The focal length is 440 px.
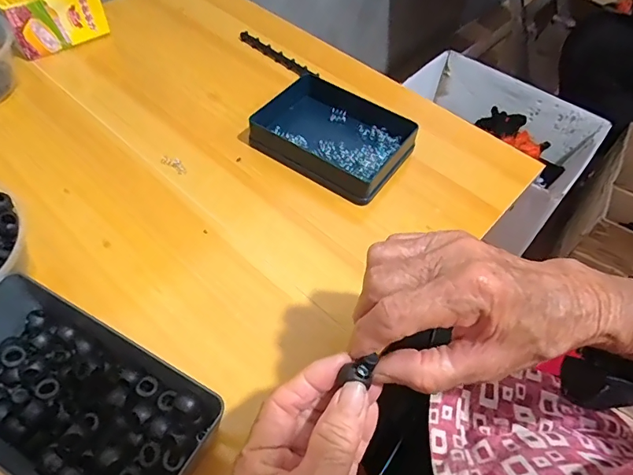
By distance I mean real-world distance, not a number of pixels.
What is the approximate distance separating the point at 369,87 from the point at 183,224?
0.284m

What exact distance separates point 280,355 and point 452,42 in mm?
1431

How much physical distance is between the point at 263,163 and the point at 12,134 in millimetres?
260

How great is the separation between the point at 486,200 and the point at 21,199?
44.2 centimetres

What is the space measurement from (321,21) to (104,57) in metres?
0.575

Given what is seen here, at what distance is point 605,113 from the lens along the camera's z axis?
0.985m

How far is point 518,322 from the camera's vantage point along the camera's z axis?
21.7cm

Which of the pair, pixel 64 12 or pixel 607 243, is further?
pixel 607 243

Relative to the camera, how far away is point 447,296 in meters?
0.213

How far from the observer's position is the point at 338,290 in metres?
0.370

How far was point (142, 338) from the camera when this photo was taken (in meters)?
0.337

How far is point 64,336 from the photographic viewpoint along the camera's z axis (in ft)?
1.008

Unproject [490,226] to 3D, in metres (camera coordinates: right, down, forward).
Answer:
(0.169, -0.011, 0.434)

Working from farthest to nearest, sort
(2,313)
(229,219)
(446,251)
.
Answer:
1. (229,219)
2. (2,313)
3. (446,251)

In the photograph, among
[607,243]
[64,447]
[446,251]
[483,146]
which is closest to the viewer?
[446,251]

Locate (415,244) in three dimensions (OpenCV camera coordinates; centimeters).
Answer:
(5.6, 0.4, 25.0)

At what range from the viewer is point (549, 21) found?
1115 mm

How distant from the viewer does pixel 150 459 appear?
0.267 m

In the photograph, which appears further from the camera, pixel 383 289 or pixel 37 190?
pixel 37 190

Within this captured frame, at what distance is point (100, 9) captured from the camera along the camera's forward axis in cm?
54.8

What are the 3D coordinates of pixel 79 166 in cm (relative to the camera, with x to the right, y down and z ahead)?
(-23.4, -7.0, 43.7)

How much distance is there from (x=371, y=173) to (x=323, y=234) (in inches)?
3.28

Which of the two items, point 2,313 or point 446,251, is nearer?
point 446,251
